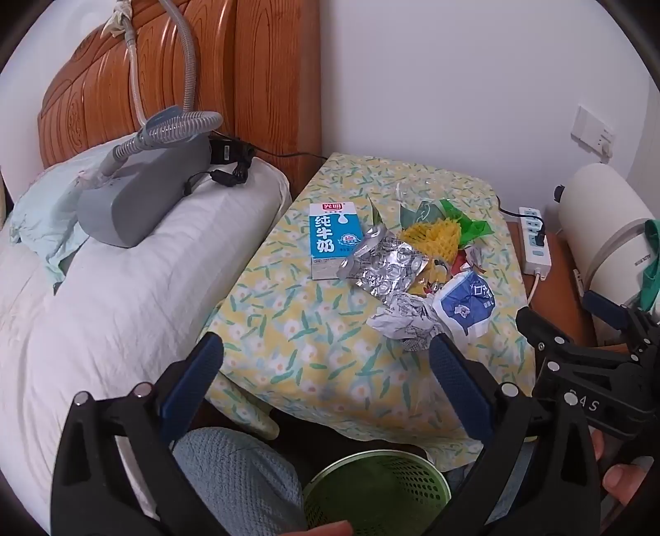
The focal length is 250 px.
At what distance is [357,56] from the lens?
0.40 meters

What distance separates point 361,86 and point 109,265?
1.912 feet

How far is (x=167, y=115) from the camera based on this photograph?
0.24 metres

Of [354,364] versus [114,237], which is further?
[114,237]

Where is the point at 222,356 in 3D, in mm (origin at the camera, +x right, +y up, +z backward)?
(-47, -40, -104)

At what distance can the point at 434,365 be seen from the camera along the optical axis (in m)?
0.10

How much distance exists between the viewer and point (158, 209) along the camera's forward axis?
313 mm

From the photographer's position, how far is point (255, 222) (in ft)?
1.22

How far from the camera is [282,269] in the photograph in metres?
0.32

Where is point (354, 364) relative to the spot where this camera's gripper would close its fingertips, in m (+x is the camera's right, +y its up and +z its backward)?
(0.028, -0.059, -0.105)

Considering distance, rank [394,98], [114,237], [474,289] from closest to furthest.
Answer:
[474,289], [114,237], [394,98]

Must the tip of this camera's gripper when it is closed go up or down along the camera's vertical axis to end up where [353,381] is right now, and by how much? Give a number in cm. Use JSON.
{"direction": "down", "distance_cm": 7.2}

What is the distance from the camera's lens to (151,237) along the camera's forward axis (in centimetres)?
29.2

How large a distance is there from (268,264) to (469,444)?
0.36 m

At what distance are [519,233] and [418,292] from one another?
0.38 m

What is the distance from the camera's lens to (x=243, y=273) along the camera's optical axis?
1.021 ft

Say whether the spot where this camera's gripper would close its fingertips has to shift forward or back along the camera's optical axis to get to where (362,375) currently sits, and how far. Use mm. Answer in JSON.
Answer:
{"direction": "forward", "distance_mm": 97}

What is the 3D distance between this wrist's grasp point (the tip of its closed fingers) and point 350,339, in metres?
0.13

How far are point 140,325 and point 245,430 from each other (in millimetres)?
208

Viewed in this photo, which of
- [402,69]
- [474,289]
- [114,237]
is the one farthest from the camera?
[402,69]

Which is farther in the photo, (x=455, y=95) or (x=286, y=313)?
(x=455, y=95)

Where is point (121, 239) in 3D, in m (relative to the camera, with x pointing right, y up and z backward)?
(-0.273, 0.040, -0.256)

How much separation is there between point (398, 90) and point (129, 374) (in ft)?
2.17

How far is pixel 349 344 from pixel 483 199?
16.49 inches

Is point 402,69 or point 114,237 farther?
point 402,69

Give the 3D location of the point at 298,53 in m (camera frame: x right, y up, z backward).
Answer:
(-0.048, 0.376, -0.322)

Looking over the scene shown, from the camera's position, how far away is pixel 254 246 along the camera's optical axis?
36.5 centimetres
